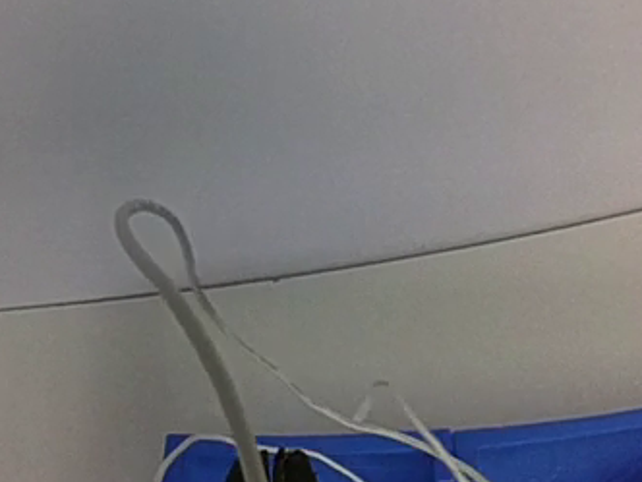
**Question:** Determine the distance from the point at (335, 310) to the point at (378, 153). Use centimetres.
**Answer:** 13.7cm

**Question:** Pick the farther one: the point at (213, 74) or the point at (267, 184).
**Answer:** The point at (267, 184)

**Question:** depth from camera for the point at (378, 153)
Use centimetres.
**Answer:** 46.9cm

